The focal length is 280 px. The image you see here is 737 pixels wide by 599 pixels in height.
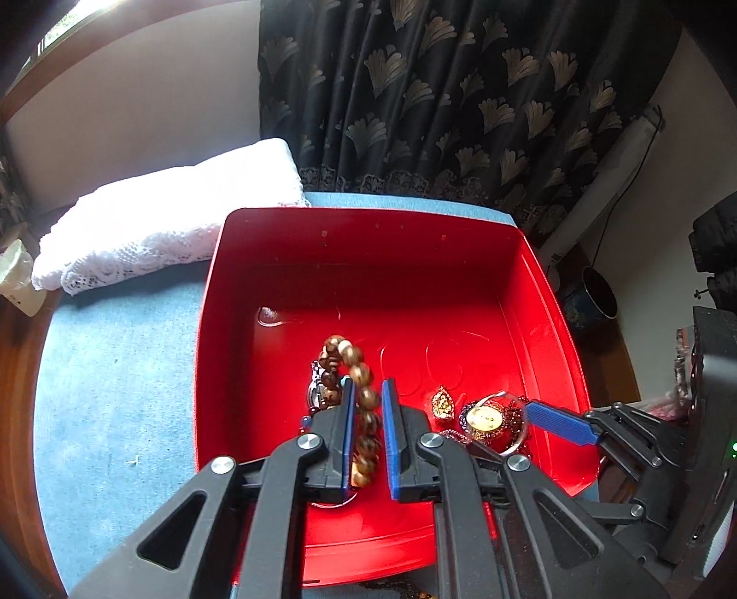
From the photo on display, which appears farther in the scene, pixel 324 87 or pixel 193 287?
pixel 324 87

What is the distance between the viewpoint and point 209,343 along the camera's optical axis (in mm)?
142

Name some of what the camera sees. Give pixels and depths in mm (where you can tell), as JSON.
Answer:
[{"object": "dark patterned curtain", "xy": [461, 92], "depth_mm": 565}, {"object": "white lace cloth", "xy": [161, 221]}, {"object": "brown wooden bead bracelet", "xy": [362, 369]}, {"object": "red tray", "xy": [369, 213], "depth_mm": 205}, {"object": "gold brooch", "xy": [443, 403], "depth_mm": 204}, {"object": "dark pot", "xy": [597, 300]}]

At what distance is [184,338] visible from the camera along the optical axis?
0.632 ft

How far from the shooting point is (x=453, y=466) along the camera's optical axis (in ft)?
0.219

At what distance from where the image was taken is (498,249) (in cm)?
24.7

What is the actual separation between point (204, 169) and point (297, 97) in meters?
0.557

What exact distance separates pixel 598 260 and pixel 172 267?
1.357m

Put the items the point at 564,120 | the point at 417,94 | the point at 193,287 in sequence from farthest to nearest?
the point at 564,120, the point at 417,94, the point at 193,287

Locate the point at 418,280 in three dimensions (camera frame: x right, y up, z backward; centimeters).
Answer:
(4.7, 3.1, -26.3)

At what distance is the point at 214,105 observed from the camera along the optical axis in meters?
0.579

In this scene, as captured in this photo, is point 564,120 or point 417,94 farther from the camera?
point 564,120

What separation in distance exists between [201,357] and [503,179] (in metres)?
1.009

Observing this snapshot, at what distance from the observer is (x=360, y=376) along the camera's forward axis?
0.124 meters

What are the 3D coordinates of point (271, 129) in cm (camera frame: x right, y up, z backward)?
(-27.6, 52.7, -64.9)

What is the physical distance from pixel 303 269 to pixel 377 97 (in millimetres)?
608

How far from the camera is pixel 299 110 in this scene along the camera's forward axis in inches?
24.31

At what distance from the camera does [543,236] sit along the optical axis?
1.051 metres
